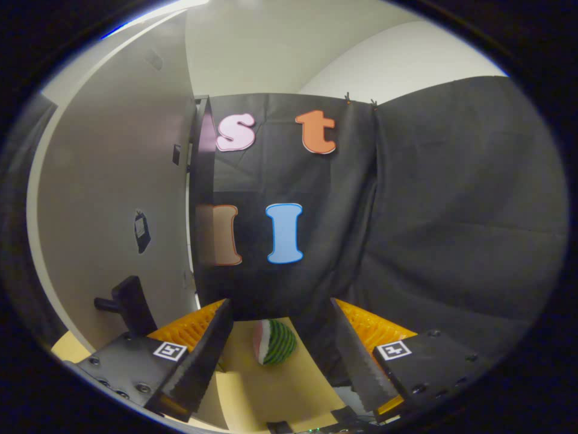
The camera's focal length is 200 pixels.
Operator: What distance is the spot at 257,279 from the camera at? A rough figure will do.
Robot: 33 inches
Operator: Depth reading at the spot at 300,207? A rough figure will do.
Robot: 32 inches
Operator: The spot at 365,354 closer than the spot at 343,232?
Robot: yep
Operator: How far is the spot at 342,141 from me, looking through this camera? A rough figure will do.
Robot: 32 inches
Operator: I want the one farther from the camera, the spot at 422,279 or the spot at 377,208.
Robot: the spot at 377,208
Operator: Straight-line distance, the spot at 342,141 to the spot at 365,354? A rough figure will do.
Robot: 36 inches
